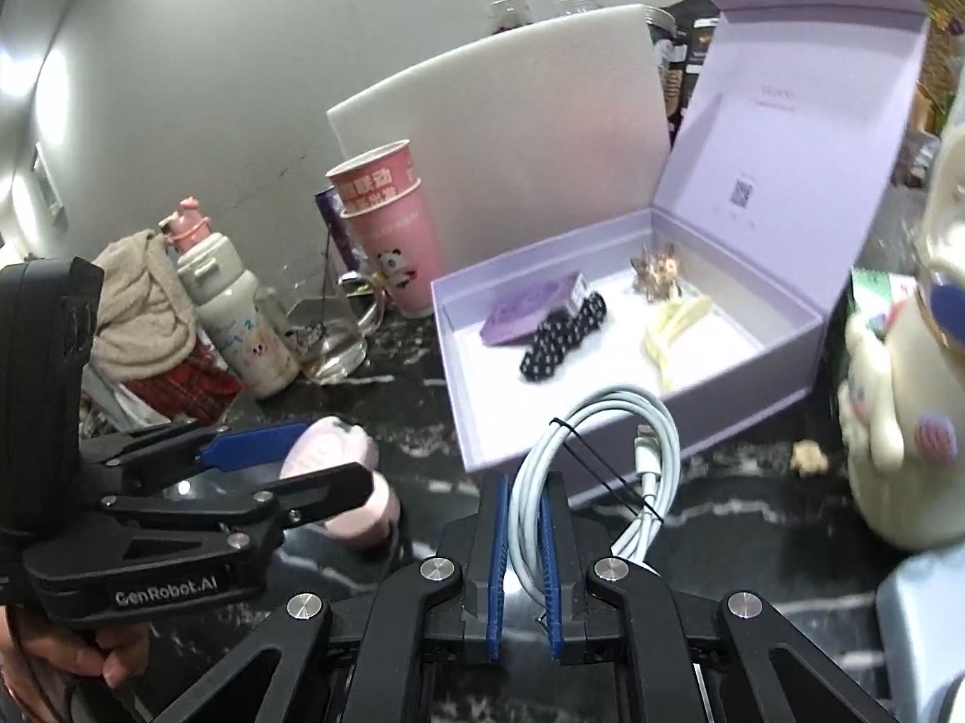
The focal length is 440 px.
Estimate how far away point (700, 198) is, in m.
0.318
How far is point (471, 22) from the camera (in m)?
0.469
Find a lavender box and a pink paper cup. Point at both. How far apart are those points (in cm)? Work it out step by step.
Lavender box: at (773, 180), depth ≈ 24.5 cm
Pink paper cup: at (397, 237), depth ≈ 38.8 cm
Difference across the image ≈ 29.3 cm
Depth difference = 38.8 - 24.5 = 14.3 cm
Distance = √(difference across the image² + depth difference²) = √(29.3² + 14.3²) = 32.6 cm
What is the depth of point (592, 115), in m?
0.335
